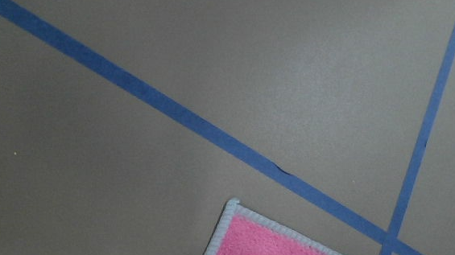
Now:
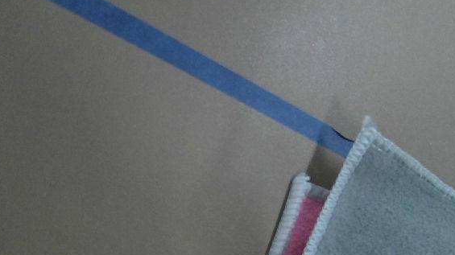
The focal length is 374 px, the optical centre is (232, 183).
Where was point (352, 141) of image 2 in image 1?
[289, 174]
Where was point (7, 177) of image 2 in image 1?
[40, 176]
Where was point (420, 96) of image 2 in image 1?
[346, 146]
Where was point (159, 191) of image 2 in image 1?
[142, 195]
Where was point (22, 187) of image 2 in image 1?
[49, 183]
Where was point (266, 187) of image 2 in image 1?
[221, 201]
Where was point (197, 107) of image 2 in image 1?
[175, 140]
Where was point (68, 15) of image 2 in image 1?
[93, 74]
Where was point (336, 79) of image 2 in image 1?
[279, 128]
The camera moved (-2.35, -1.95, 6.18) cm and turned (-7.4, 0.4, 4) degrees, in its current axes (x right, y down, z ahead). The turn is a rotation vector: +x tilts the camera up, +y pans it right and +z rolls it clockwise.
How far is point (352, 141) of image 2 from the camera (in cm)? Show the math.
Same point in image 1: (289, 174)
Lens distortion: small
Without the rotation = (289, 174) rotated by (7.4, -0.4, -4) degrees = (285, 121)
Shift in x = 285 - 352 = -67 px
Pixels from centre = 285 - 232 = 53 px
Depth = (focal length × move right - pixels from centre × move ahead) / shift = (374 × (-2.35) - 53 × 6.18) / (-67) = (-878.9 - 327.54) / (-67) = -1206.44 / (-67) = 18.0 cm
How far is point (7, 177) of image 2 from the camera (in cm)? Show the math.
Same point in image 1: (40, 176)
Lens distortion: small
Without the rotation = (40, 176) rotated by (7.4, -0.4, -4) degrees = (33, 141)
Shift in y = 141 - 177 = -36 px
Pixels from centre = 141 - 183 = -42 px
Depth = (focal length × move down - pixels from centre × move ahead) / shift = (374 × (-1.95) - (-42) × 6.18) / (-36) = (-729.3 - (-259.56)) / (-36) = -469.74 / (-36) = 13.0 cm
